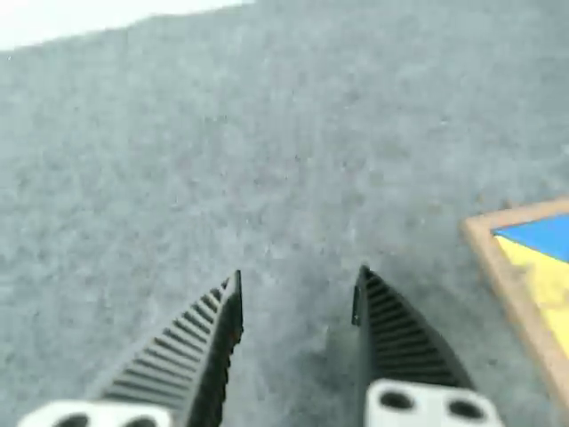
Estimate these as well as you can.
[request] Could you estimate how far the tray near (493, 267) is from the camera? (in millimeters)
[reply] Around 185 mm.
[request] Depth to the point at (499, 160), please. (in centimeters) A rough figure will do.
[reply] Around 22 cm.
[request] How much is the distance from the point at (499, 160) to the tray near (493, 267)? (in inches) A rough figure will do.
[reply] Around 3 in.
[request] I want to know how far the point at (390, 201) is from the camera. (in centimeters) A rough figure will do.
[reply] Around 22 cm.
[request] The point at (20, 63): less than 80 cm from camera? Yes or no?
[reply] Yes.
